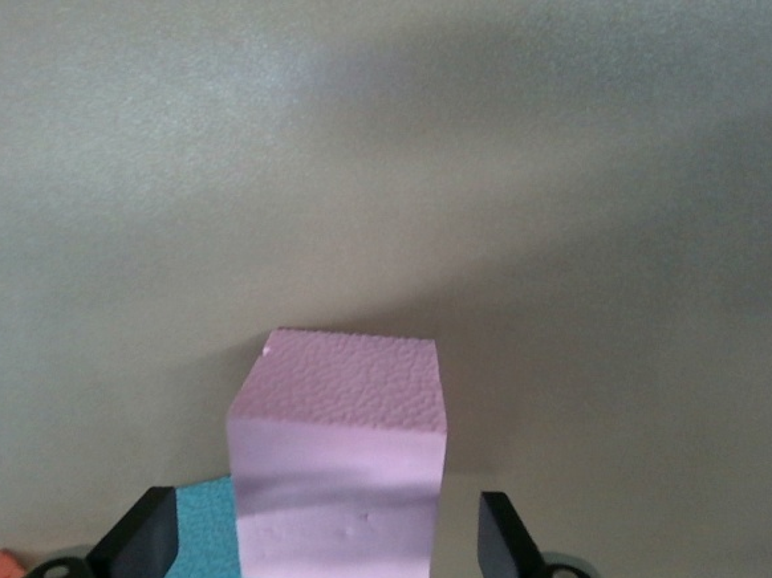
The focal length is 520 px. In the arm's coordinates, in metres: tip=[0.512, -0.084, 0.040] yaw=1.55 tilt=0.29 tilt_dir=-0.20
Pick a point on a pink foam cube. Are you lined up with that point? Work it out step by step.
Pink foam cube: at (337, 456)
Going straight down, the gripper lands at: (328, 518)
Error right in the image ≈ 0.005 m
Error up in the image ≈ 0.032 m
Image right, in the arm's axes = (cos(yaw), sin(yaw)) = (cos(1.55), sin(1.55)) = (0.021, 1.000)
Image up, in the arm's axes = (-sin(yaw), cos(yaw)) = (-1.000, 0.021)
Move = error right × image right + error up × image up = 0.005 × (0.021, 1.000) + 0.032 × (-1.000, 0.021) = (-0.032, 0.006) m
New position = tip + move = (0.512, -0.084) + (-0.032, 0.006) = (0.480, -0.078) m
Length of the move = √((-0.032)² + 0.006²) = 0.033 m
Lined up (within 0.02 m)? 0.033 ≥ 0.02, so no
